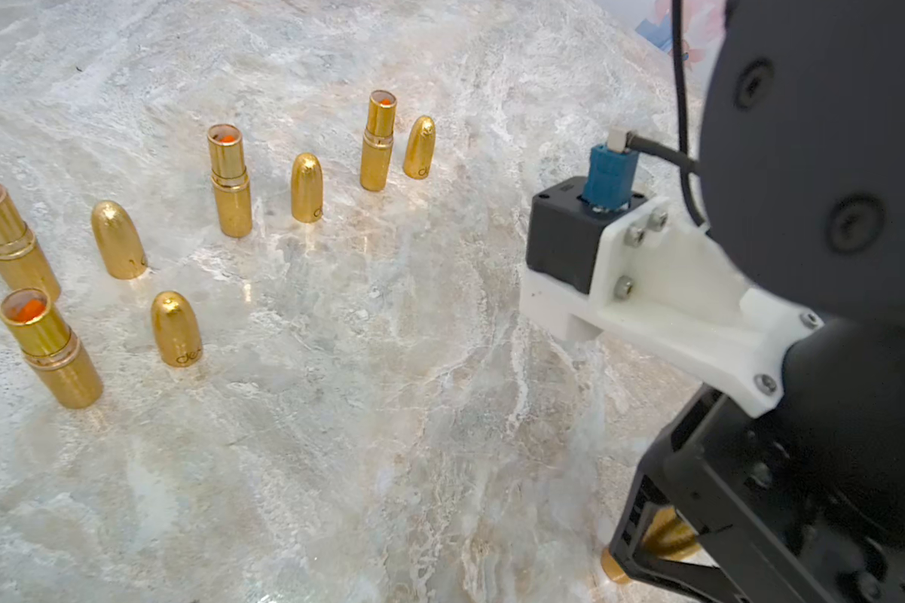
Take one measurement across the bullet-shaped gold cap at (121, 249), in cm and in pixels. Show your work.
Actual size ≈ 3.9 cm
Edge pixels: (103, 201), (132, 278)
Apparent size = √((132 − 103)² + (278 − 201)²) = 82 px
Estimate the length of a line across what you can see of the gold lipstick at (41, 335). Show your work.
Actual size ≈ 5.7 cm
Edge pixels: (12, 293), (90, 404)
Apparent size = √((90 − 12)² + (404 − 293)²) = 136 px
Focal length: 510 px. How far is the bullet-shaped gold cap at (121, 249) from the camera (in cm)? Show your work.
Distance = focal length × actual size ÷ apparent size = 510 × 3.9 ÷ 82 = 24.3 cm
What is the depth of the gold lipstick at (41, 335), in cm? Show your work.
Distance = focal length × actual size ÷ apparent size = 510 × 5.7 ÷ 136 = 21.4 cm
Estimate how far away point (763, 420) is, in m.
0.137
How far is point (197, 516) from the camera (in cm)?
21.3
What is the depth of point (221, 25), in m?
0.414
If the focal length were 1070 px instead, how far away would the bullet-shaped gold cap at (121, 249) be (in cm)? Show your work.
Distance = focal length × actual size ÷ apparent size = 1070 × 3.9 ÷ 82 = 50.9 cm
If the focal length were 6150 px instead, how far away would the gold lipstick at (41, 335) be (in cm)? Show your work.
Distance = focal length × actual size ÷ apparent size = 6150 × 5.7 ÷ 136 = 257.8 cm
